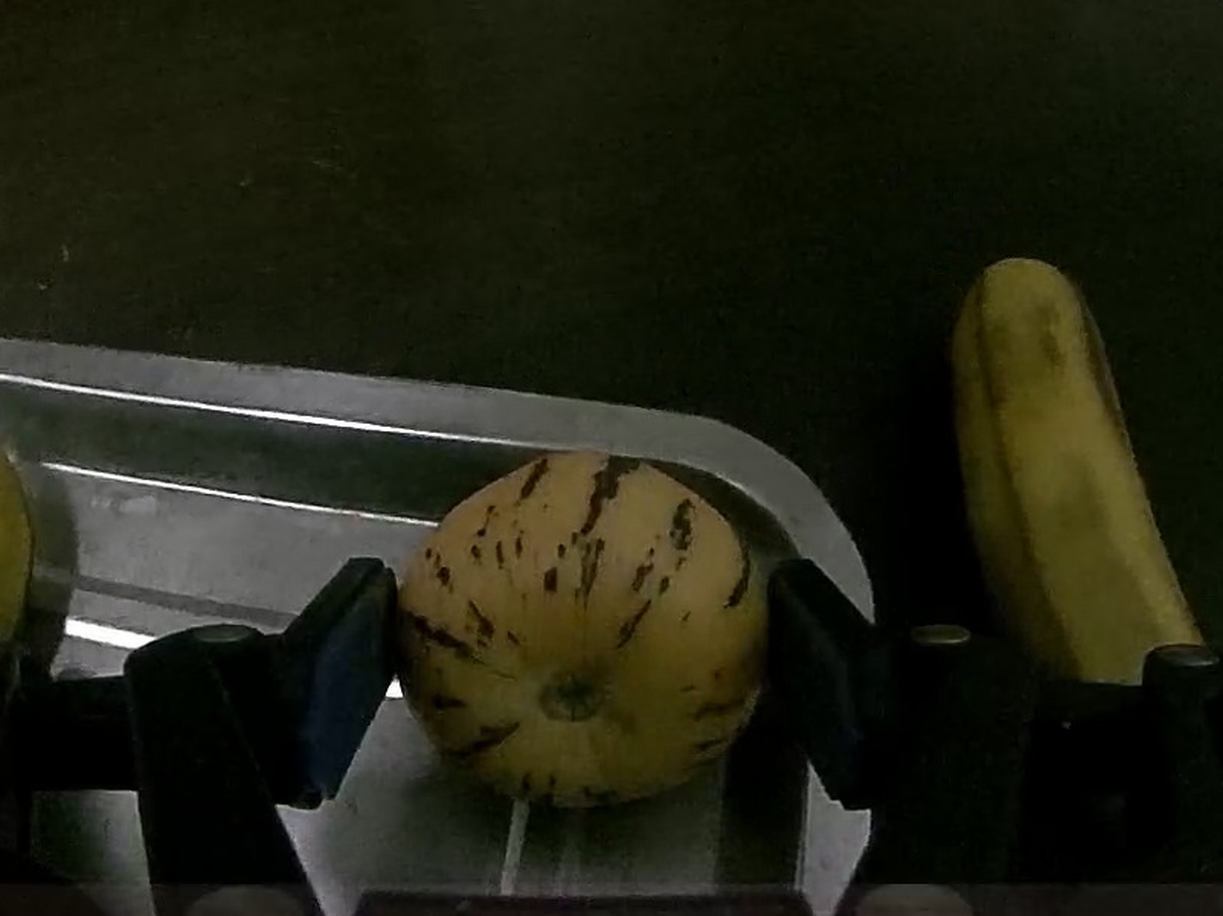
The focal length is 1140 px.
Input: Is the tan fruit at pixel <581, 613> more than 3 cm wide, edge to edge? (Y/N)
Output: Y
Input: need distance the metal tray at pixel <183, 490> to the tan fruit at pixel <581, 613>
Output: 11.2 cm
Input: depth of the metal tray at pixel <183, 490>
Output: 20.9 cm
